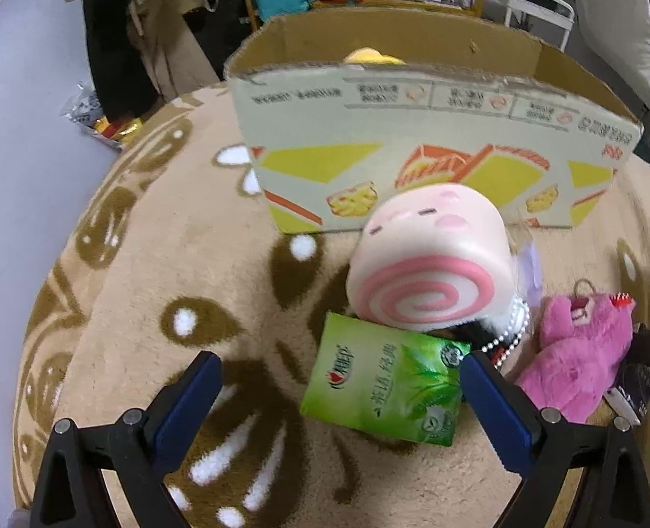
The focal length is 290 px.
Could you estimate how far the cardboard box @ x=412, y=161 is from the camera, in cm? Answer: 13.2 centimeters
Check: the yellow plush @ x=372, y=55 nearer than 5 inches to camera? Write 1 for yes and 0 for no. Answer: 0
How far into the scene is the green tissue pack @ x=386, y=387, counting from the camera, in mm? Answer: 119 millimeters
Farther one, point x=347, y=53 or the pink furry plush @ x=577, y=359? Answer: point x=347, y=53
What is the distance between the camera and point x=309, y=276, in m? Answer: 0.176 meters
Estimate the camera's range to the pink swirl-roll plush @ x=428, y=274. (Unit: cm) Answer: 10.9 centimeters
